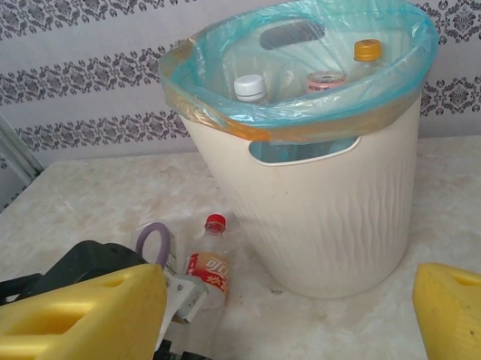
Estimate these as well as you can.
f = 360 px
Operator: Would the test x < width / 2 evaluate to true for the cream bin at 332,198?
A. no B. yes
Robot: A
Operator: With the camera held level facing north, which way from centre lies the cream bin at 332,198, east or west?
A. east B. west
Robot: A
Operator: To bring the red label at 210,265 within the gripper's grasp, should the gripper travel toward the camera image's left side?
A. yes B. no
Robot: A
